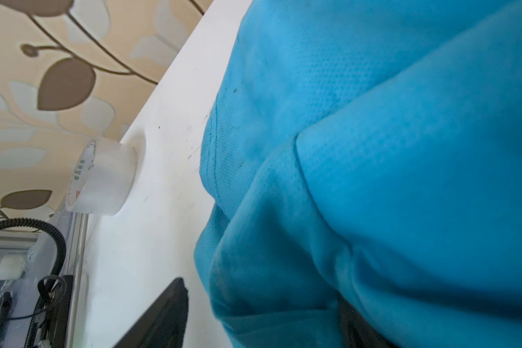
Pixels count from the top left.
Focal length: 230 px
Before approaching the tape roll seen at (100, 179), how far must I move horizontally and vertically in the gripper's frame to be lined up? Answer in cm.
18.4 centimeters left / 5.2 centimeters down
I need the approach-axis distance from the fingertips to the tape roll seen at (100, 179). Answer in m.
~0.168 meters
